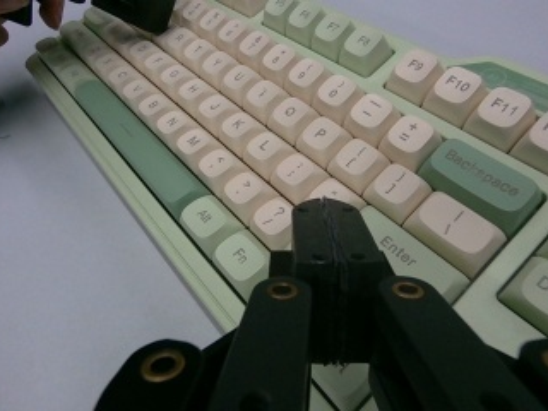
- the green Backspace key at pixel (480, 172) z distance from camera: 4.8 in
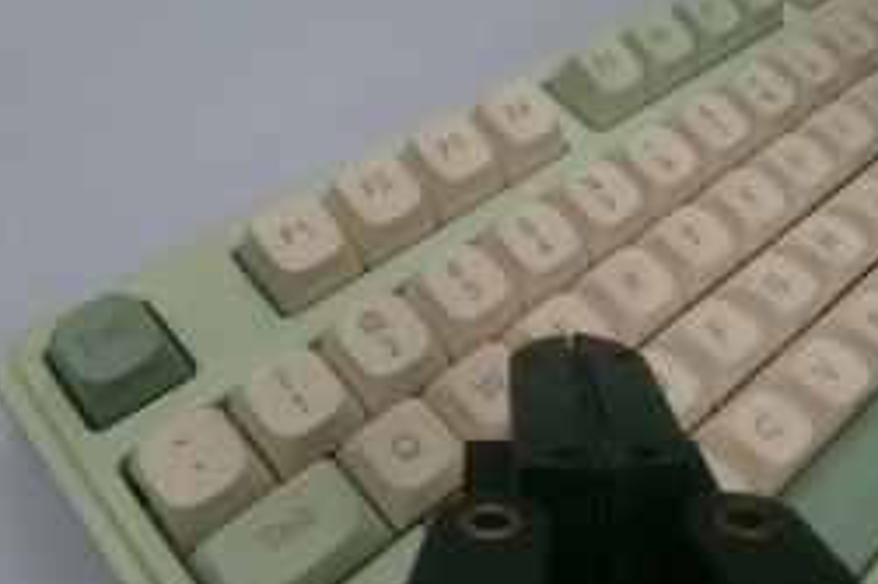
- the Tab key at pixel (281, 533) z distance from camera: 4.6 in
